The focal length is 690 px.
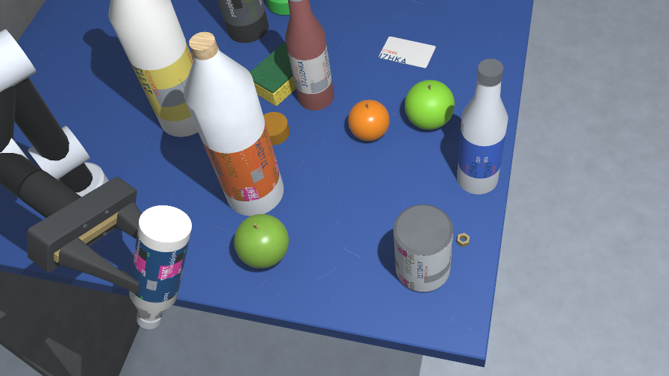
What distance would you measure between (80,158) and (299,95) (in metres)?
0.35

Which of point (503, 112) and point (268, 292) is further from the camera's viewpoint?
point (268, 292)

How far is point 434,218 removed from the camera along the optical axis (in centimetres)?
85.7

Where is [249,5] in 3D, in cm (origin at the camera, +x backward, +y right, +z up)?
(-116.8, -14.4, 31.1)

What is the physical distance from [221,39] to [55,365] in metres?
0.87

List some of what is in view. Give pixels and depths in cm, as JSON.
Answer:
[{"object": "sponge", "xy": [274, 76], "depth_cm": 112.4}, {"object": "bottle", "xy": [159, 262], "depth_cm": 74.2}, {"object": "can", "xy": [422, 247], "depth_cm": 83.6}]

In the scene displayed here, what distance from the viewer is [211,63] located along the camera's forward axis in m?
0.80

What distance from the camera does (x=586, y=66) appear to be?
2323mm

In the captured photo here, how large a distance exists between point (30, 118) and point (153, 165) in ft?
0.83

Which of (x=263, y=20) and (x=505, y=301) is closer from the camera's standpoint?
(x=263, y=20)

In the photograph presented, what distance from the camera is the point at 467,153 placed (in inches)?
36.81

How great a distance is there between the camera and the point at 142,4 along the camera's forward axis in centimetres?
91.8

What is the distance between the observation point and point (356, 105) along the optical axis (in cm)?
104.9

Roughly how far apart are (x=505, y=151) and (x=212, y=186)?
1.480 ft

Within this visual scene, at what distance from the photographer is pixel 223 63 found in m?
0.81

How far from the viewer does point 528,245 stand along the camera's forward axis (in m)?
1.97

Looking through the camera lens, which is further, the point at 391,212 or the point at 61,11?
the point at 61,11

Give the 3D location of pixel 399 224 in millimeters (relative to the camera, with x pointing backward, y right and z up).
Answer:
(-857, 81, -46)
